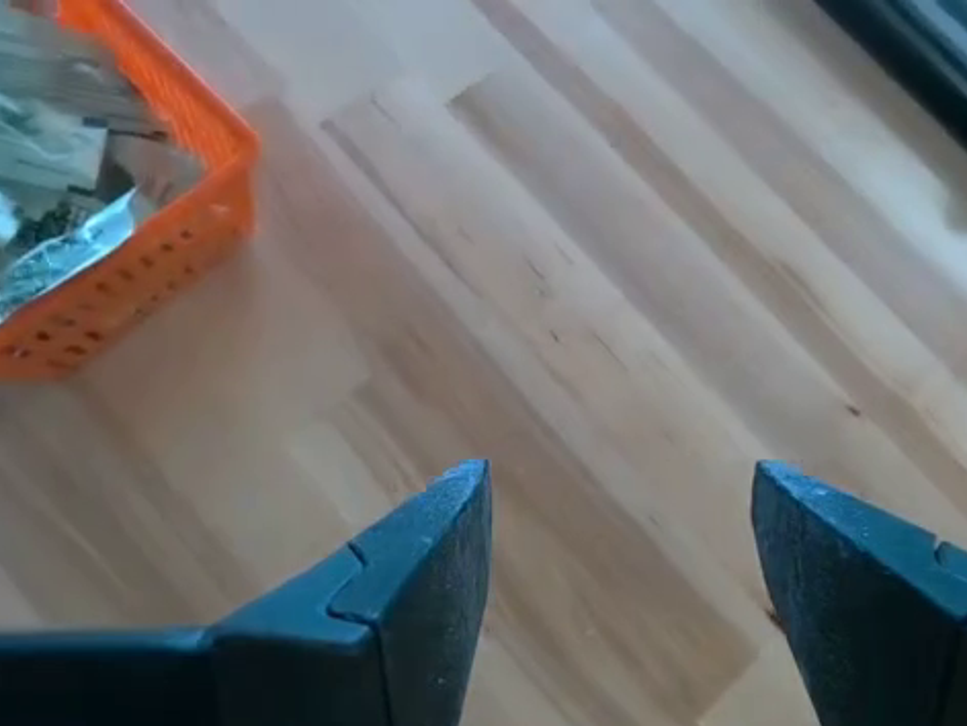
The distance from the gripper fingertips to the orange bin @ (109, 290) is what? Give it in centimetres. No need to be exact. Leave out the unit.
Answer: 18
